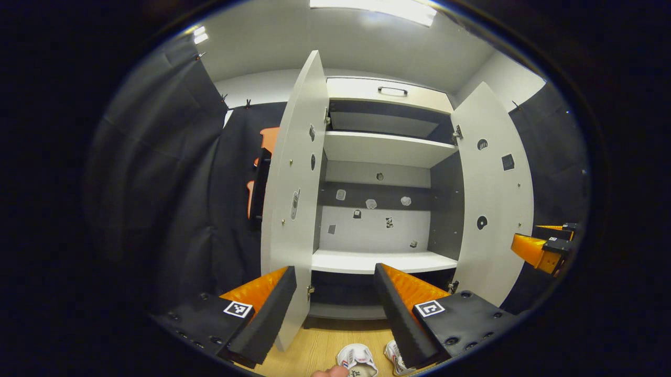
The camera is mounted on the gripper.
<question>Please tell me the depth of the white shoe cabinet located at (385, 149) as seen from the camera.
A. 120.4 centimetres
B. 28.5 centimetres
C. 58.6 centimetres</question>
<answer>C</answer>
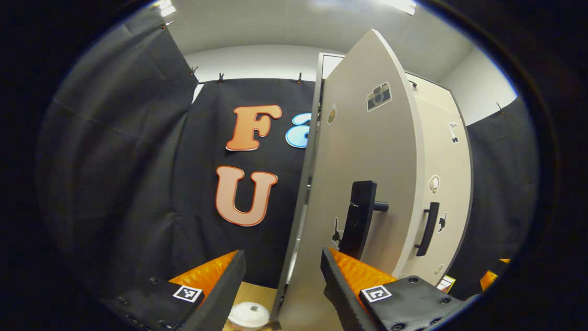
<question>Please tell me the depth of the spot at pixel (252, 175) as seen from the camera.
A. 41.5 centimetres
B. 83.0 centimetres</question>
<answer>B</answer>
